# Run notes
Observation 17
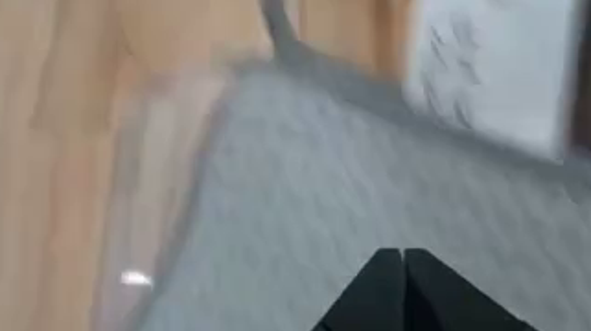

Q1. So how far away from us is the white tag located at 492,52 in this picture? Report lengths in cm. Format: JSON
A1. {"result_cm": 12.6}

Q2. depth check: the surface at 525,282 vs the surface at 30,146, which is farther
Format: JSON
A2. {"result": "surface at 30,146"}

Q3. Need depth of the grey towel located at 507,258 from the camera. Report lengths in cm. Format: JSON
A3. {"result_cm": 12.4}

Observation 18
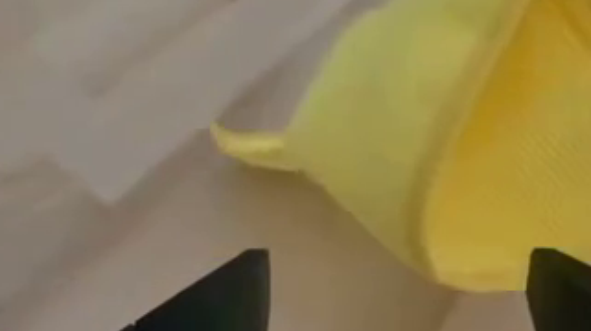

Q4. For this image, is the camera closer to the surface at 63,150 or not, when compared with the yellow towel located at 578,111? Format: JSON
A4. {"result": false}

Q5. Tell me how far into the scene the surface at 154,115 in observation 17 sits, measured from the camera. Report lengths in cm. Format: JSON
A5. {"result_cm": 20.8}

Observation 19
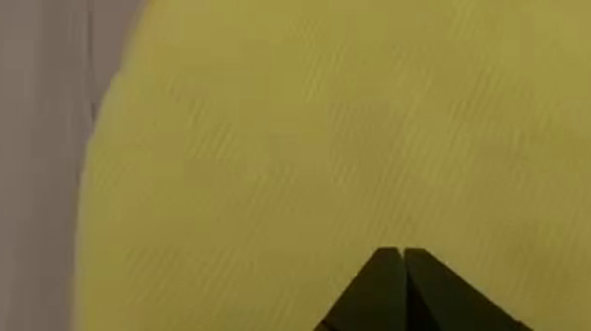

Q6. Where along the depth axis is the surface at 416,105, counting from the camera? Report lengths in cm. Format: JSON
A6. {"result_cm": 13.6}

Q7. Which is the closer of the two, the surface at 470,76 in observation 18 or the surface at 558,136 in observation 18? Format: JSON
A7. {"result": "surface at 470,76 in observation 18"}

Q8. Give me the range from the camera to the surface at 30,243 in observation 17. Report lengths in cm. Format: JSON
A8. {"result_cm": 19.9}

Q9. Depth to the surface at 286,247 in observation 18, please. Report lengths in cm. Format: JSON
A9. {"result_cm": 25.3}

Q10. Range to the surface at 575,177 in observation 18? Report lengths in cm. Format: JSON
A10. {"result_cm": 14.8}

